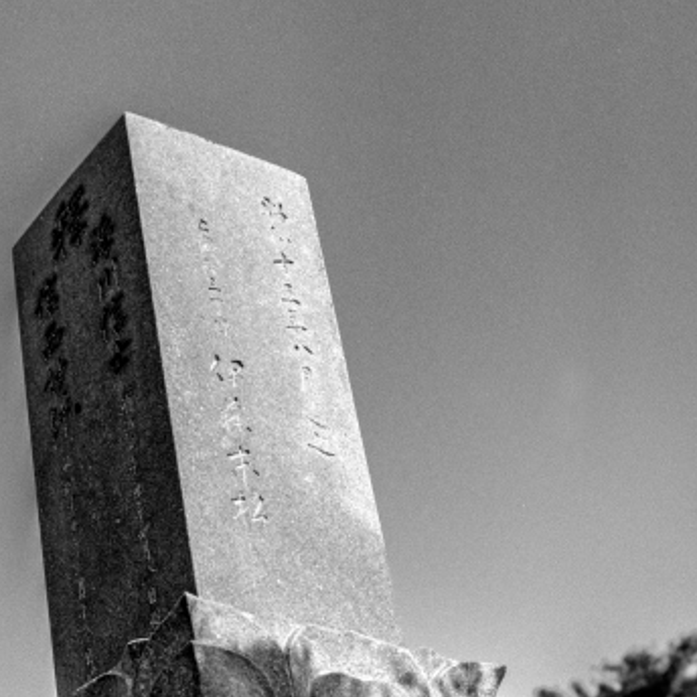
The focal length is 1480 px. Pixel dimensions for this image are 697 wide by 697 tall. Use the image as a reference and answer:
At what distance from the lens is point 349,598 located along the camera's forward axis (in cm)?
467

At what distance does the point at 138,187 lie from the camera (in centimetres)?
535

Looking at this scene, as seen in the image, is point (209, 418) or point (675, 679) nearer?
point (209, 418)

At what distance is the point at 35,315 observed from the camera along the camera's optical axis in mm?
5751

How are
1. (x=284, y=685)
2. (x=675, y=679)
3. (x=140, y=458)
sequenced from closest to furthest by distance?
(x=284, y=685) → (x=140, y=458) → (x=675, y=679)

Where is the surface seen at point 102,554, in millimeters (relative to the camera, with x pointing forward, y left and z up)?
(4793, 806, -673)

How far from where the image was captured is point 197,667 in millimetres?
3835

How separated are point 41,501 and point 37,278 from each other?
38.9 inches

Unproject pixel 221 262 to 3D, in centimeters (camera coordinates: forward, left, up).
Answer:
(533, 46, 31)

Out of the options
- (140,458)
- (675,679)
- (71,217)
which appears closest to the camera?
(140,458)

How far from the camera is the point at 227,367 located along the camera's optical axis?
4.96 metres

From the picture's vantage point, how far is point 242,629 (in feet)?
13.4

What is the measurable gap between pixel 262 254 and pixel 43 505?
4.02ft

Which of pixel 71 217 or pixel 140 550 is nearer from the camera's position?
pixel 140 550

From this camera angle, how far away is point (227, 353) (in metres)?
5.01

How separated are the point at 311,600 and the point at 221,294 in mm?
1219

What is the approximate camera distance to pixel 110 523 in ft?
15.7

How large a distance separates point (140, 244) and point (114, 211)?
11.8 inches

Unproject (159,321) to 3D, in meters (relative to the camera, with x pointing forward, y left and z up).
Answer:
(4.95, 0.63, 0.09)

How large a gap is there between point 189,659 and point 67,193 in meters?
2.51

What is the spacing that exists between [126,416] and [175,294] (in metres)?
0.47

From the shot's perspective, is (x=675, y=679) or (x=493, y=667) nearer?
(x=493, y=667)

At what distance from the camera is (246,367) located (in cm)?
502
